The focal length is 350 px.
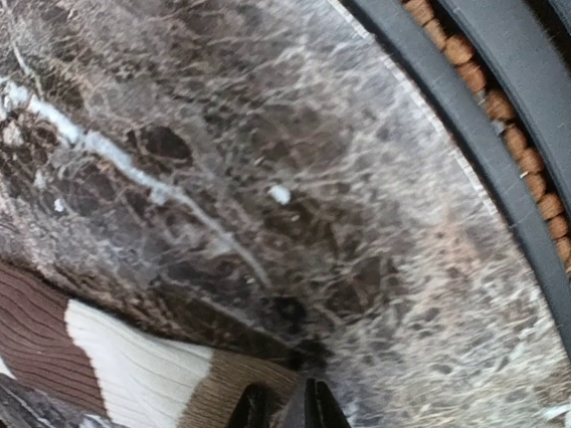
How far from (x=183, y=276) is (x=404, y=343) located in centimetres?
6.7

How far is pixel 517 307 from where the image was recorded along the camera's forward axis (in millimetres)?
86

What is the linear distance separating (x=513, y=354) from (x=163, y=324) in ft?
0.377

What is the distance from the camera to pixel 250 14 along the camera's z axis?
7.2 centimetres

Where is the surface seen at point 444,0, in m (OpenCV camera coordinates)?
(0.038, -0.051, 0.065)

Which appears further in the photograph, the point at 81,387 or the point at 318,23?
the point at 81,387

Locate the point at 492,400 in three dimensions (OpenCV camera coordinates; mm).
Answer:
(75, 67, 97)

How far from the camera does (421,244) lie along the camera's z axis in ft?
0.274

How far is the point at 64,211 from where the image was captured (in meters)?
0.094

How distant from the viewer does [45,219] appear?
0.096 meters

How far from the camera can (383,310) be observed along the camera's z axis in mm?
90

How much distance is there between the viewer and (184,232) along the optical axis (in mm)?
90

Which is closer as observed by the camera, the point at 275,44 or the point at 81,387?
the point at 275,44

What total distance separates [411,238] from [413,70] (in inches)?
1.62

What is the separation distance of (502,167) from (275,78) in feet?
0.198

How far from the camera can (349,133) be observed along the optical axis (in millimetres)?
78

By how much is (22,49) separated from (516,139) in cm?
14.9

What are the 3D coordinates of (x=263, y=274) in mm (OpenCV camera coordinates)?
(-6, 16, 91)

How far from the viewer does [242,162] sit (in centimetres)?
8.3

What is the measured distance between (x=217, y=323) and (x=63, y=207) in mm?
61
